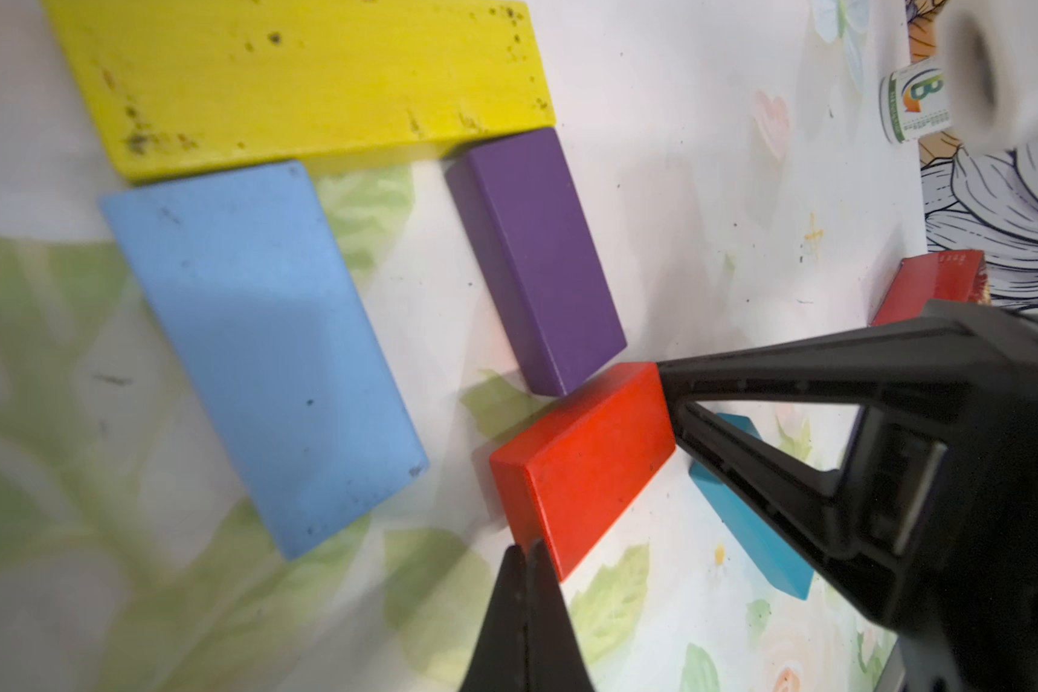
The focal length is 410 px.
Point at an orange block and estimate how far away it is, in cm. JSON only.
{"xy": [573, 469], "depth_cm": 10.3}
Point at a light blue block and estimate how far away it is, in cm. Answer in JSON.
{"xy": [226, 240], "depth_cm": 6.8}
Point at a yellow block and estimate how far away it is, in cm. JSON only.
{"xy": [344, 80], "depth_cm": 7.8}
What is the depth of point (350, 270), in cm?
9.2
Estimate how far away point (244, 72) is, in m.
0.07
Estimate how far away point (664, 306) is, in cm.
15.5
